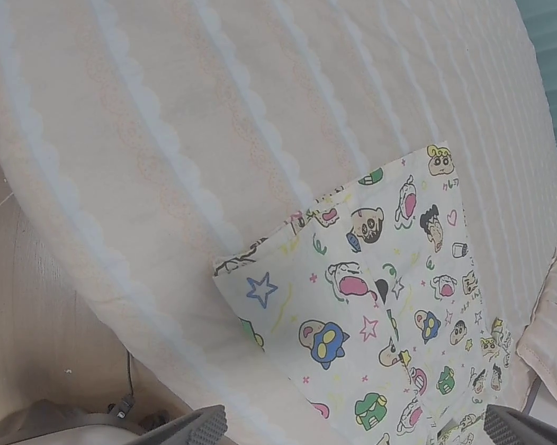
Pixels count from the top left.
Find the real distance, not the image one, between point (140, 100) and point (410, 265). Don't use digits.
Thirty-one centimetres

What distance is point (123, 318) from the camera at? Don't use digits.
Nineteen centimetres

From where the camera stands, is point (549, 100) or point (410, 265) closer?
Point (410, 265)

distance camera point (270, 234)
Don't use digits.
Twenty-three centimetres

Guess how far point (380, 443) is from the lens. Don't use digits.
Twenty-five centimetres

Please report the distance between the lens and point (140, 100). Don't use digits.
Nineteen centimetres

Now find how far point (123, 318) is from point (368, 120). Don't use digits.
Twenty-nine centimetres

